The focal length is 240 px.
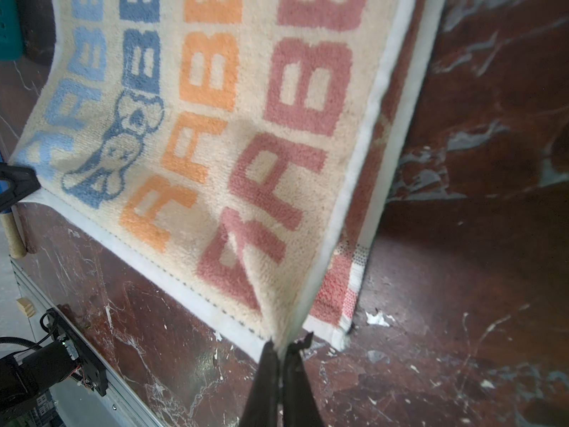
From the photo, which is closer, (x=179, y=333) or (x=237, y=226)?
(x=237, y=226)

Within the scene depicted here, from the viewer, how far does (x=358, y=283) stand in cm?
13.1

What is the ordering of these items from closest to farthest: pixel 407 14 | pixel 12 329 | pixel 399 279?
pixel 407 14
pixel 399 279
pixel 12 329

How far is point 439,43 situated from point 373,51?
0.023 metres

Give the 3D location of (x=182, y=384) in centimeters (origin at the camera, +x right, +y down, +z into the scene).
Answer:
(-11.6, 18.1, 26.9)

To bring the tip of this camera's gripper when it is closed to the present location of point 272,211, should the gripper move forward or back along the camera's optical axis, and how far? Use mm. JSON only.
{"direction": "forward", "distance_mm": 24}

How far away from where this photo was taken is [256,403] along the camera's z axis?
63 mm

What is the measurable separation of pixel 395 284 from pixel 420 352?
0.119 ft

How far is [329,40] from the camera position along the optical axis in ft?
0.344

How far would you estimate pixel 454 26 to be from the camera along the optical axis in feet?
0.295

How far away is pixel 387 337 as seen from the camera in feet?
0.435

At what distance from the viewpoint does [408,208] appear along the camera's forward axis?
0.368 feet

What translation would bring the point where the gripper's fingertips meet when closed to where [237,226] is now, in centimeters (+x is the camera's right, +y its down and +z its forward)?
(-2.0, -4.5, 2.7)

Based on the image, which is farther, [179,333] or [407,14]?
[179,333]

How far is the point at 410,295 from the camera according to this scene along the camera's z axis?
0.121 metres

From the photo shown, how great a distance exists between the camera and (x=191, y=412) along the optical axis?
275 mm

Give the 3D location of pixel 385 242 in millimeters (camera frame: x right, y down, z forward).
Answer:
(50, 13, 121)

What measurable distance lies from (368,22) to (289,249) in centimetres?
9.4

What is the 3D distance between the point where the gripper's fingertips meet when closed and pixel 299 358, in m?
0.017

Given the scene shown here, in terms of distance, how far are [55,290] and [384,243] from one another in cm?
58.4

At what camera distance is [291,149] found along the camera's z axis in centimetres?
12.0

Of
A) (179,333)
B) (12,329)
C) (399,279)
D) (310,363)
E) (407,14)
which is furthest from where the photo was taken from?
(12,329)

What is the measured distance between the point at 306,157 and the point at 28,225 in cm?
56.4

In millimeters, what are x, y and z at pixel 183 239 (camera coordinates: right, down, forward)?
(-54, 13, 127)

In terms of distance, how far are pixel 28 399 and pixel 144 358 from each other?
23.7 centimetres

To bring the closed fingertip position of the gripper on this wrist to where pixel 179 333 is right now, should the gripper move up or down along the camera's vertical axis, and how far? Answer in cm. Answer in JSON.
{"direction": "down", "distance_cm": 6.4}
